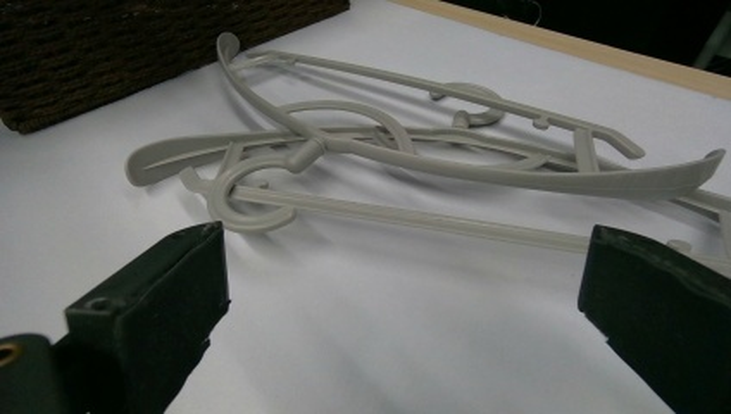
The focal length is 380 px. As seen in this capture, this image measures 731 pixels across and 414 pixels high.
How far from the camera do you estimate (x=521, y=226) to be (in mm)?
215

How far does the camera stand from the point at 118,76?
13.13 inches

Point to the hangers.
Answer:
(414, 156)

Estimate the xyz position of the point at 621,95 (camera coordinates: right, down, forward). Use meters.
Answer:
(0.220, -0.095, 0.319)

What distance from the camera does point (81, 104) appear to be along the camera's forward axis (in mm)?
325

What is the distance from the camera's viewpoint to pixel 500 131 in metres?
0.293

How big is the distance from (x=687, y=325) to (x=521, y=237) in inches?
5.63

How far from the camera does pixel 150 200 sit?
0.256 metres

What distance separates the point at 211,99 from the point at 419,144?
0.199 metres

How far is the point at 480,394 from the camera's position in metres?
0.163

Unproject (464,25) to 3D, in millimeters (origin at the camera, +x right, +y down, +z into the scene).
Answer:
(117, -213, 437)

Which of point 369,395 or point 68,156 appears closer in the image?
point 369,395

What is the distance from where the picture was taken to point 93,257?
224 mm

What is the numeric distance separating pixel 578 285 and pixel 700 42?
4.766ft

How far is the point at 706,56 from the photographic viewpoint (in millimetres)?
1179

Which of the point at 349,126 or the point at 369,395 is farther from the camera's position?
the point at 349,126

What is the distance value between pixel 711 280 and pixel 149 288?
0.314 feet

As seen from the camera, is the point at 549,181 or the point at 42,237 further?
the point at 42,237
